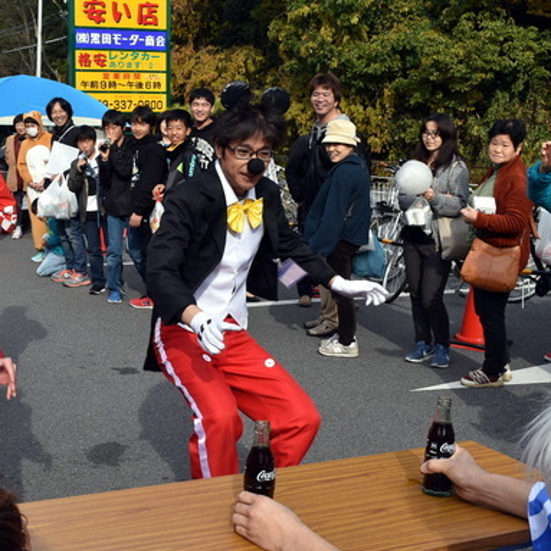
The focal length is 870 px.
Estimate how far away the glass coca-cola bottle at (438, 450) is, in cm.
275.0
